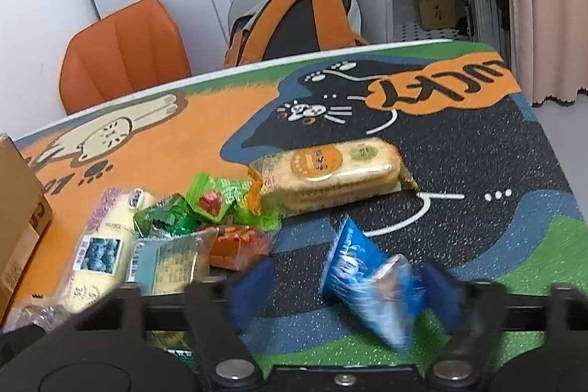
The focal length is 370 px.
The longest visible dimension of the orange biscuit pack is 3.5 in.
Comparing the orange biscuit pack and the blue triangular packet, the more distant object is the orange biscuit pack.
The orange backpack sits 29.4 in from the camera.
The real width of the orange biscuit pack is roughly 1.6 in.
